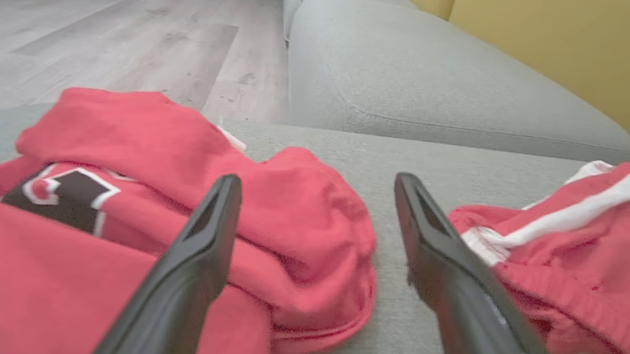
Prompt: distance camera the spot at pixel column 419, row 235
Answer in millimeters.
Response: 90 mm

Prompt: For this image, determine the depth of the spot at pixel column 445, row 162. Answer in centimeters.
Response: 35.1 cm

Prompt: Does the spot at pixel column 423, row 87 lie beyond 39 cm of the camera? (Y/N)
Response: Y

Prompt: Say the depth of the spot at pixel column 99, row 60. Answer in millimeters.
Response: 1402 mm

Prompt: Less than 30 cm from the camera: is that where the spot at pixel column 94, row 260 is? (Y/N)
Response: Y

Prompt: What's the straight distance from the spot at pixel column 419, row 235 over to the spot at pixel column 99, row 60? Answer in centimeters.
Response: 161.5 cm

